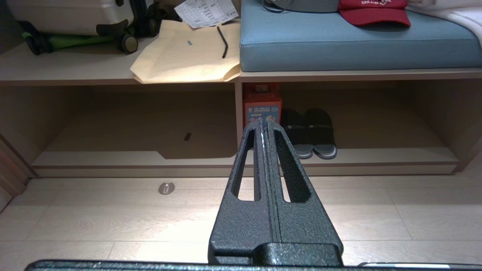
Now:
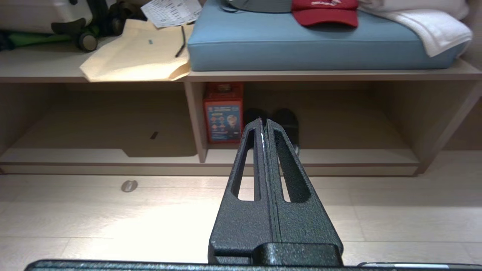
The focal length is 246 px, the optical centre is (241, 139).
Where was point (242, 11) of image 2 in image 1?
[287, 11]
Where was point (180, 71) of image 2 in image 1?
[232, 72]
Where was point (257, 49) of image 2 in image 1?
[310, 49]
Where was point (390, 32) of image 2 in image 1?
[444, 31]
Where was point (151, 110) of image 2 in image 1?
[180, 111]
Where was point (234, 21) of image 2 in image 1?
[283, 21]
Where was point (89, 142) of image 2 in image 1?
[123, 144]
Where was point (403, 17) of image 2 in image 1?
[456, 15]
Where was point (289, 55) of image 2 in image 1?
[342, 55]
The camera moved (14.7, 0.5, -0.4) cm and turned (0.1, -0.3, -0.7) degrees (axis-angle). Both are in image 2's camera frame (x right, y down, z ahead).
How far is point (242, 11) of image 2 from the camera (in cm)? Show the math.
Match in image 1: (287, 11)
Lens distortion: small
Without the rotation = (287, 11) rotated by (-0.1, 0.3, 0.7) degrees = (290, 12)
Shift in x = 290 - 242 = 48 px
Pixels from centre = 290 - 241 = 49 px
Depth = (focal length · move right - pixels from centre · move ahead) / shift = (246 · 14.7 - 49 · (-0.4)) / 48 = (3616.2 - (-19.6)) / 48 = 3635.8 / 48 = 75.7 cm
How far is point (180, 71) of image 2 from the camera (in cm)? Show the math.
Match in image 1: (232, 72)
Lens distortion: small
Without the rotation = (232, 72) rotated by (-0.1, 0.3, 0.7) degrees = (234, 72)
Shift in x = 234 - 180 = 54 px
Pixels from centre = 234 - 241 = -7 px
Depth = (focal length · move right - pixels from centre · move ahead) / shift = (246 · 14.7 - (-7) · (-0.4)) / 54 = (3616.2 - 2.8) / 54 = 3613.4 / 54 = 66.9 cm
